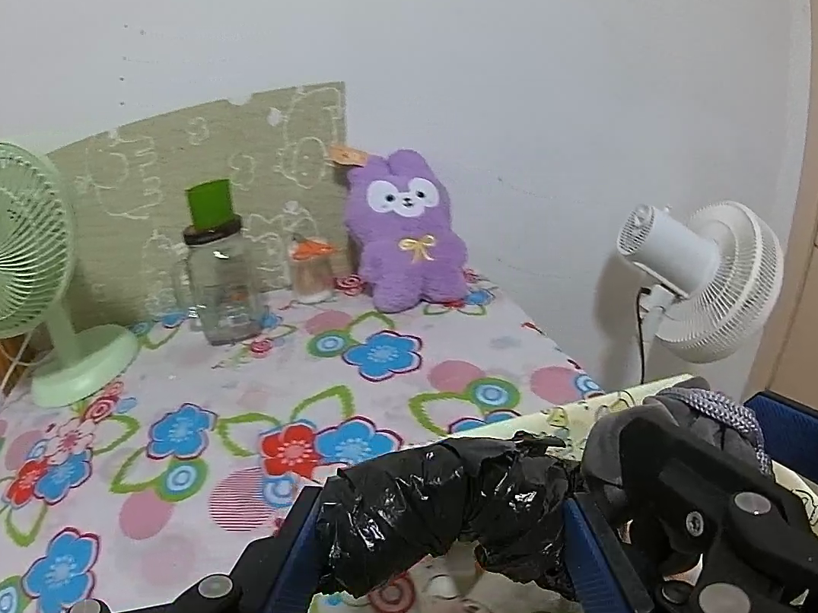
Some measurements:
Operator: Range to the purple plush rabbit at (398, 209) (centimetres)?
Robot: The purple plush rabbit at (398, 209) lies at roughly 54.2 centimetres from the camera.
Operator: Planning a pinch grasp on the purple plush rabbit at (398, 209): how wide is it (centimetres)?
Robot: To grasp the purple plush rabbit at (398, 209), the gripper must open about 11.6 centimetres.
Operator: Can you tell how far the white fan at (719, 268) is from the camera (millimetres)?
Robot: The z-distance from the camera to the white fan at (719, 268) is 635 millimetres.
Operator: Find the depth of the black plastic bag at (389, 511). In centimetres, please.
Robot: Measured from the camera, the black plastic bag at (389, 511) is 10.3 centimetres away.
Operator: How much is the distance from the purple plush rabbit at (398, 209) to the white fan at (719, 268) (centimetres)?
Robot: The Euclidean distance from the purple plush rabbit at (398, 209) to the white fan at (719, 268) measures 50.1 centimetres.
